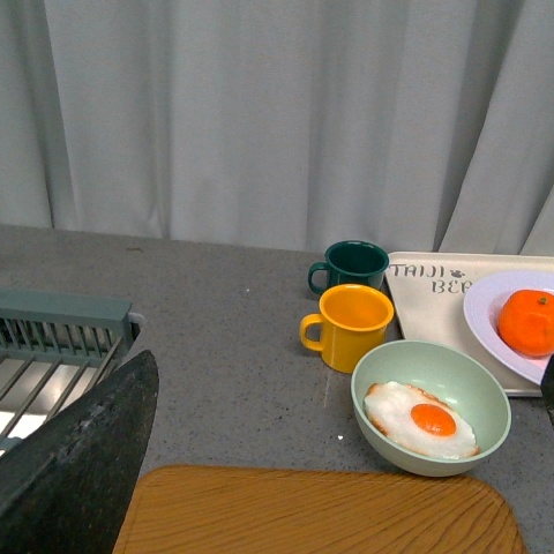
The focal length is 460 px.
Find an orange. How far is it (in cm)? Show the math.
Position in the image: (537, 322)
Edges: (516, 351), (553, 295)
Size in pixels = √((553 - 516)² + (351 - 295)²) = 67 px
Real size ≈ 7.5 cm
Depth = focal length × real size / size in pixels = 460 × 7.5 / 67 = 51.5 cm
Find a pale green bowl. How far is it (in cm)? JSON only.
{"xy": [436, 368], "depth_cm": 44.6}
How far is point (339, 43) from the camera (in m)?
0.54
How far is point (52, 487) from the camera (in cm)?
6.4
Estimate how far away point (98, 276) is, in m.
0.62
